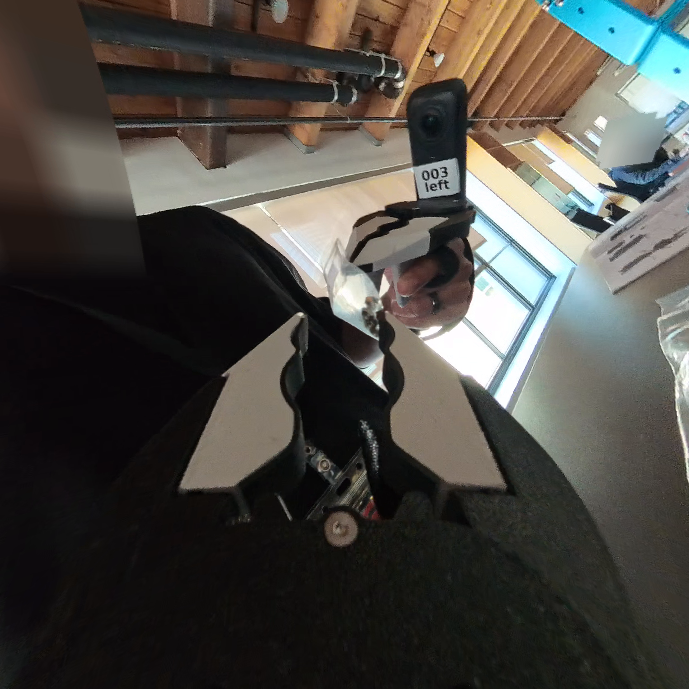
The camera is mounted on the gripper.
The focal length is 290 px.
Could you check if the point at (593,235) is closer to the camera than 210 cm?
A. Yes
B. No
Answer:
B. No
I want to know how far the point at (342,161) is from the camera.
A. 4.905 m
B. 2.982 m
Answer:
B. 2.982 m
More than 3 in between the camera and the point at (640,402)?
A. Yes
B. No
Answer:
A. Yes
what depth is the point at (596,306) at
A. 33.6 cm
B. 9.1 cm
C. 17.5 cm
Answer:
A. 33.6 cm
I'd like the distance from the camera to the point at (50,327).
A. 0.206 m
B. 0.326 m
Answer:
A. 0.206 m
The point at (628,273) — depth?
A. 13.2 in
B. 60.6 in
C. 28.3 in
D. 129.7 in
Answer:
A. 13.2 in
